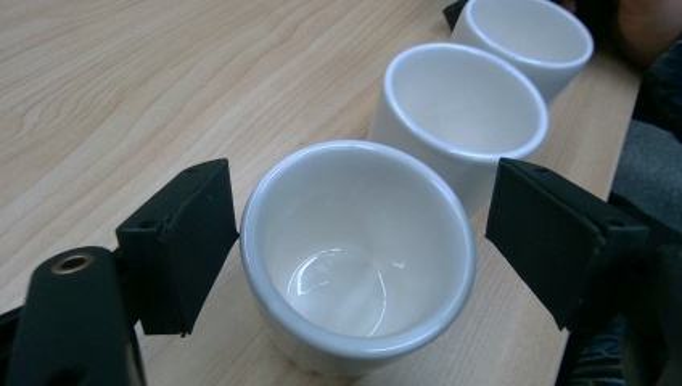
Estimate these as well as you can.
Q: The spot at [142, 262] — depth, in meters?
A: Looks like 0.070 meters.
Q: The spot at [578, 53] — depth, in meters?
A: Looks like 0.163 meters.
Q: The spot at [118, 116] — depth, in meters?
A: Looks like 0.193 meters.
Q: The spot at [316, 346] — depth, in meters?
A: Looks like 0.078 meters.
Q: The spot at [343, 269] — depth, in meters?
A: Looks like 0.141 meters.
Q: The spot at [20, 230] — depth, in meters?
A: Looks like 0.152 meters.
